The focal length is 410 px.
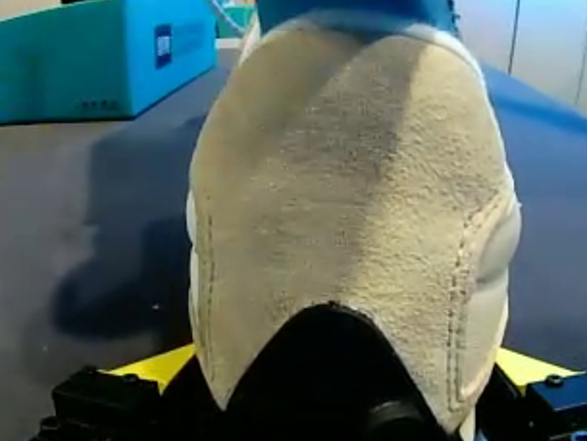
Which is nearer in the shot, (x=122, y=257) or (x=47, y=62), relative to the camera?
(x=122, y=257)

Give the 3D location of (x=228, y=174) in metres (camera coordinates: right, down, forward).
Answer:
(-0.011, -0.007, 0.066)

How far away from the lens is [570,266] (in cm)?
19.3

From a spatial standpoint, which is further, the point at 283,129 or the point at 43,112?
the point at 43,112

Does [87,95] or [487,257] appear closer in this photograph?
[487,257]

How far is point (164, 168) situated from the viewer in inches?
12.27

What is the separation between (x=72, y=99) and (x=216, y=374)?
1.511ft

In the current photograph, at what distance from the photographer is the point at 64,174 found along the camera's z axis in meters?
0.304

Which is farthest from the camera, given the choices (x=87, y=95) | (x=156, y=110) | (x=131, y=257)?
(x=156, y=110)

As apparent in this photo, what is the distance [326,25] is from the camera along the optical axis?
61mm

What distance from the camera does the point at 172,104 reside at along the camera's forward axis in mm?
484

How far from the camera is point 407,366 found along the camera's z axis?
2.40 inches

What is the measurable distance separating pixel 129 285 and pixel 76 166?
0.186 m

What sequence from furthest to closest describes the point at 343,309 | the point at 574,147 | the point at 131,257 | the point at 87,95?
the point at 87,95 → the point at 574,147 → the point at 131,257 → the point at 343,309

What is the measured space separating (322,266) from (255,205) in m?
0.014

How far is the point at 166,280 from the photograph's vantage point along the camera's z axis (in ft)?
0.634

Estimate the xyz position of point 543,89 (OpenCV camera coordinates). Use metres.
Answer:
(1.347, -0.707, 1.827)

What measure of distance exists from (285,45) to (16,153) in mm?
409

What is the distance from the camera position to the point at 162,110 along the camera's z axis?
1.502ft

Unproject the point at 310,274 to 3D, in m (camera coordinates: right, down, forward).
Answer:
(0.003, 0.008, 0.063)

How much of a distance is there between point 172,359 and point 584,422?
0.090 meters

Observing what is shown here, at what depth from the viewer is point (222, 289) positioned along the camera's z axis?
0.069 metres

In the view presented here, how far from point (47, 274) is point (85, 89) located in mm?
303
